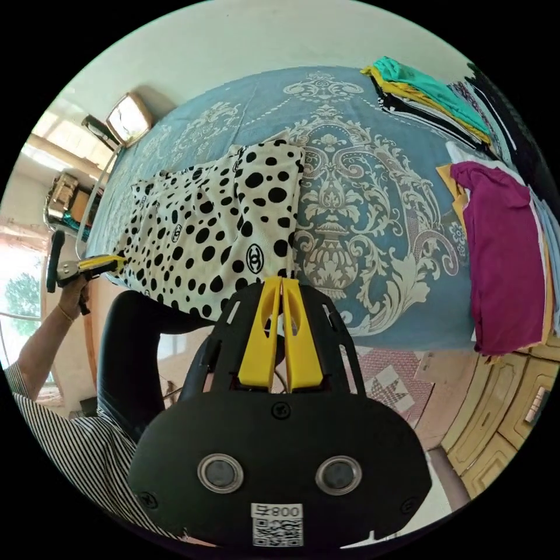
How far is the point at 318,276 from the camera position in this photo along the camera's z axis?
296mm

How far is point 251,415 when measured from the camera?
0.044 metres

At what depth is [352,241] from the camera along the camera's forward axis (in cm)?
28.7

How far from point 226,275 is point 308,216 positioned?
0.680 feet

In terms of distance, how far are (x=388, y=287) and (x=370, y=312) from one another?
56mm

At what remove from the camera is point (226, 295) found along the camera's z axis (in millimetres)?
328

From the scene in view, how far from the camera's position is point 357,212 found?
28.6 centimetres

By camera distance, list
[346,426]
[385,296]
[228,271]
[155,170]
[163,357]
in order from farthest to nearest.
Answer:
[163,357]
[155,170]
[228,271]
[385,296]
[346,426]

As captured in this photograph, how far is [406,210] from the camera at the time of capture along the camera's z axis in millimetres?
262

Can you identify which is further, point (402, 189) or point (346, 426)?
point (402, 189)

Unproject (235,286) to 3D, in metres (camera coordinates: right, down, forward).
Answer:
(-0.095, 0.000, 0.324)

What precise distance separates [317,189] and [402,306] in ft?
0.966

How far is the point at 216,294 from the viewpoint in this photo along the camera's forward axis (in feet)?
1.094

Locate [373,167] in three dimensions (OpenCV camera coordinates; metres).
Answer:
(0.211, -0.271, 0.282)

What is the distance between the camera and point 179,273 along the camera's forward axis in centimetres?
36.9

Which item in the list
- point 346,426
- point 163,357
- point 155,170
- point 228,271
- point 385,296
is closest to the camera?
point 346,426

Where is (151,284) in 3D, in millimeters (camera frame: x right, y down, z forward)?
(-391, -3, 400)

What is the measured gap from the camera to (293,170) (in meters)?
0.314

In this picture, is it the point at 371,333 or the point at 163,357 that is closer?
the point at 371,333

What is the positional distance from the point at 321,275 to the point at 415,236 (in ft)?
0.697

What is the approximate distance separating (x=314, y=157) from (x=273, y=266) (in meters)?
0.299

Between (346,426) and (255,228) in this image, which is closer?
(346,426)

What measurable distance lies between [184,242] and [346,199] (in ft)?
1.327
